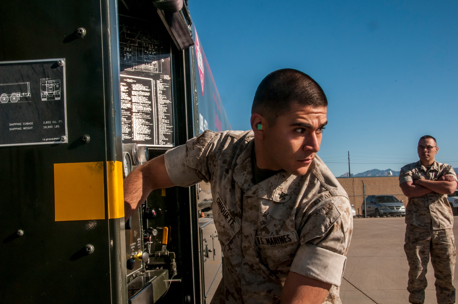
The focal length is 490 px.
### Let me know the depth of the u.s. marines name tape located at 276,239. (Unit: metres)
1.366 m.

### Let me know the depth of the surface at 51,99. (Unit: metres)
1.121 m.

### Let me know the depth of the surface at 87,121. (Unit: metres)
1.120 m.

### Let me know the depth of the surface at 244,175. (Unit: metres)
1.471 m.

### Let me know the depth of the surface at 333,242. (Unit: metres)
1.294 m.

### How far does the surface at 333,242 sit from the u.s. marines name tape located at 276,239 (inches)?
6.4 in.

